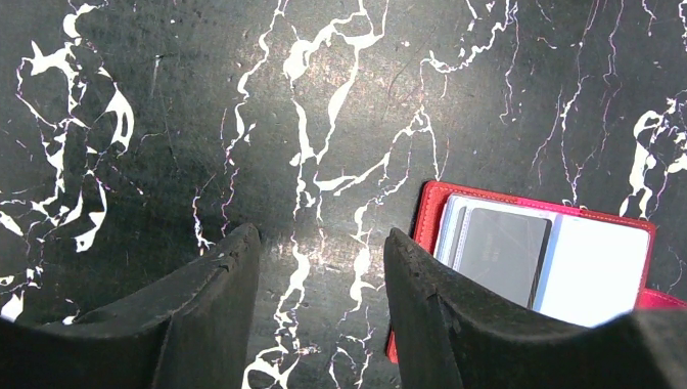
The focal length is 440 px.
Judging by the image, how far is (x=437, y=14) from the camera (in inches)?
9.09

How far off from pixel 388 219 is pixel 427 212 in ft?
0.070

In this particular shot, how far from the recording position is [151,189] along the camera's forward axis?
21.0 cm

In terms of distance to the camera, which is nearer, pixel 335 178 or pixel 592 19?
pixel 335 178

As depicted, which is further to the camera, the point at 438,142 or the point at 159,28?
the point at 438,142

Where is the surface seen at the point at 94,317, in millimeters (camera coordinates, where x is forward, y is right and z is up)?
(74, -43, -21)

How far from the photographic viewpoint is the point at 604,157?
26.9cm

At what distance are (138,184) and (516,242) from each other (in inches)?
7.89

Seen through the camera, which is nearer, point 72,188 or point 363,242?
point 72,188

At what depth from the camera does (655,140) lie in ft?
0.909

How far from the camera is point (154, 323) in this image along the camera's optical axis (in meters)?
0.068

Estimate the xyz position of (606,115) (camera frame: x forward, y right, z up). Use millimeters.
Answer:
(265, 156, 47)

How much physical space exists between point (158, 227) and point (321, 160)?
0.286 feet

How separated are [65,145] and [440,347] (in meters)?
0.194

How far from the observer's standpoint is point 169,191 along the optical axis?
0.212 meters

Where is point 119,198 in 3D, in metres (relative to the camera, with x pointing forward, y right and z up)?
(0.206, -0.107, -0.002)

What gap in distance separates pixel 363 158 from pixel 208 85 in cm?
8.6

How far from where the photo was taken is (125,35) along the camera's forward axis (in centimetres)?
19.7

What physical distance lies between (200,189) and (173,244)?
1.19 inches

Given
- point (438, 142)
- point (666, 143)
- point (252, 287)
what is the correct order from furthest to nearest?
point (666, 143)
point (438, 142)
point (252, 287)

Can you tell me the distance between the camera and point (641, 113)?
27.1cm

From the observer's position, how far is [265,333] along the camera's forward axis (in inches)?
9.23

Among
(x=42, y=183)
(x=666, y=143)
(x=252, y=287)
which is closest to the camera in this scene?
(x=252, y=287)
